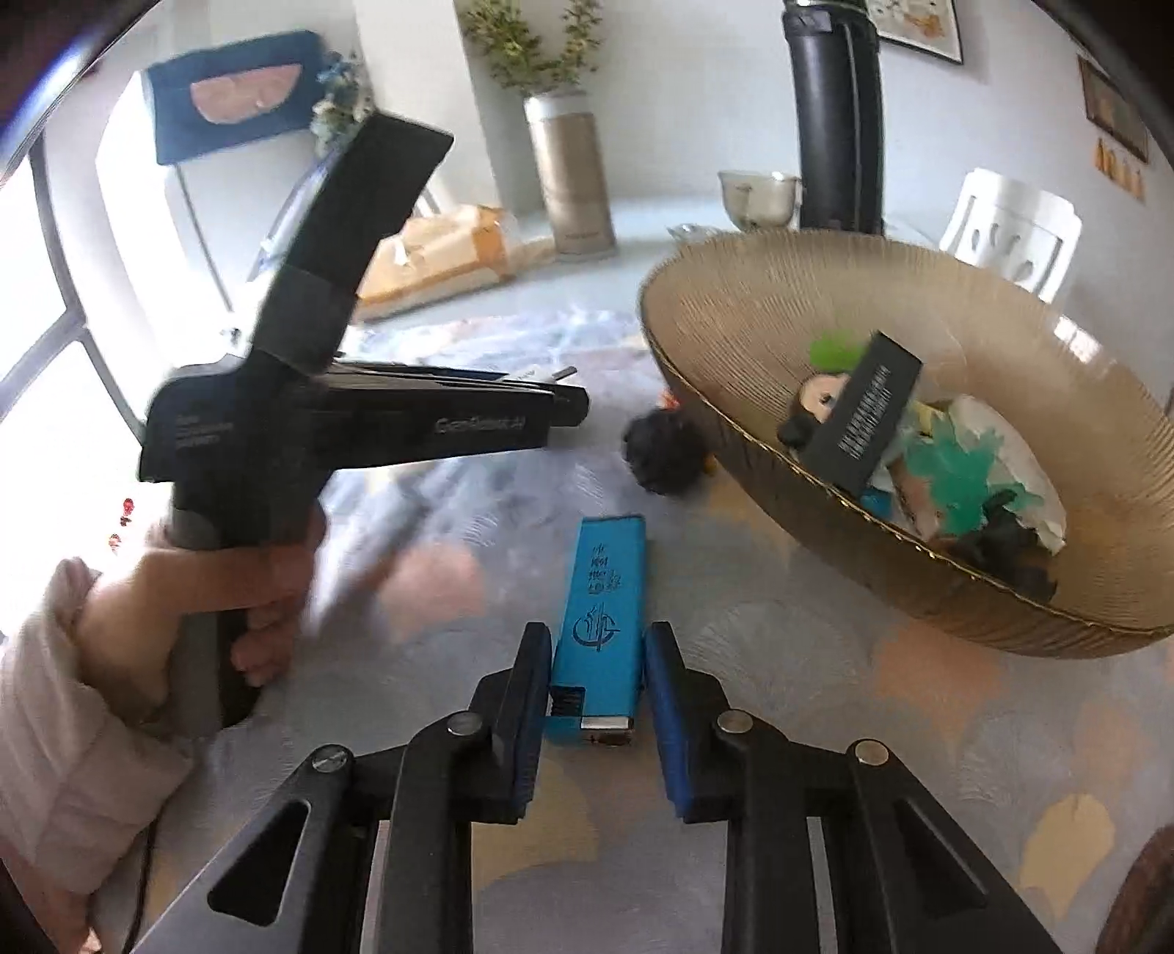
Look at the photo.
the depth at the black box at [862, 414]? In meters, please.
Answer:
0.127 meters.
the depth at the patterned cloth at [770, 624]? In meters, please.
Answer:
0.133 meters.
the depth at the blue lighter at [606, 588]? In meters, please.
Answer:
0.134 meters.
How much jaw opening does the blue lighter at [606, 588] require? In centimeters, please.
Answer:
2.3 centimeters.
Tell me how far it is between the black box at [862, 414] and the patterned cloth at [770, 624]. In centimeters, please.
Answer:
7.5 centimeters.
